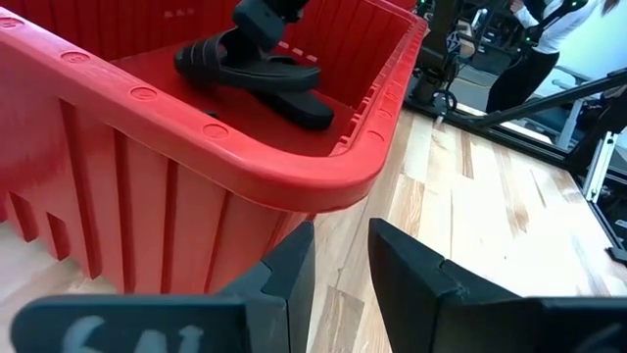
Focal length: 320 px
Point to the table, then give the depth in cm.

x=495, y=201, 54 centimeters

